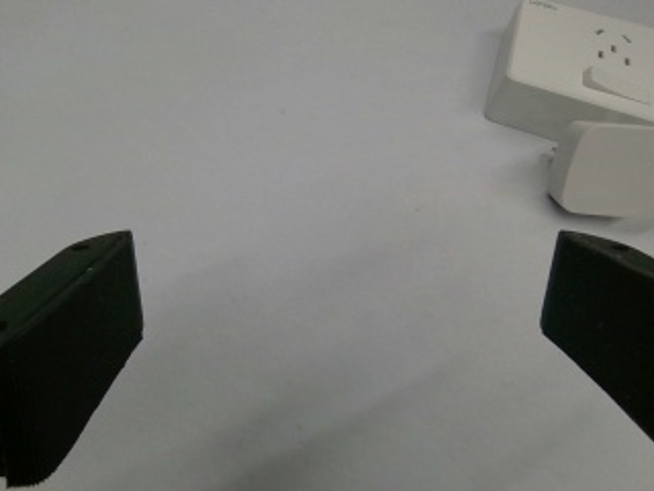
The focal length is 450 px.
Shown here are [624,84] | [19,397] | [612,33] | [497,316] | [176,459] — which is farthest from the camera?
[612,33]

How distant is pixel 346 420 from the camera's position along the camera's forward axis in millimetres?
134

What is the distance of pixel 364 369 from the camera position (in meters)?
0.143

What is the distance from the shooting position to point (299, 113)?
210 mm

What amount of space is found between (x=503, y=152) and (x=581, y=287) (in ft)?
0.452

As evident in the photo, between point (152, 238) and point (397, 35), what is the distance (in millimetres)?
186

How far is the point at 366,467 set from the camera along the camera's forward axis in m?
0.127

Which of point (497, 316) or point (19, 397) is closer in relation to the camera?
point (19, 397)

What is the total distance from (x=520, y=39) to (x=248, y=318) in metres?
0.192

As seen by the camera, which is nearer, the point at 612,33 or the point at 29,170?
the point at 29,170

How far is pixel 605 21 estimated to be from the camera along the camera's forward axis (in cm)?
24.3

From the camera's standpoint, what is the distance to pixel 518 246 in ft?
0.587

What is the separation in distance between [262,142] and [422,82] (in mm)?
96

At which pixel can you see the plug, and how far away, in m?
(612, 166), 0.174 m

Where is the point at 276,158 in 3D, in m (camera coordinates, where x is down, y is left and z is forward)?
(-0.038, 0.022, 0.192)

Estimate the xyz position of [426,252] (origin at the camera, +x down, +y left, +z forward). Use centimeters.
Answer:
(0.3, -3.8, 17.2)

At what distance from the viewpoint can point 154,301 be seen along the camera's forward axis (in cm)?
14.8

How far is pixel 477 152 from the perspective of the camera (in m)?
0.208
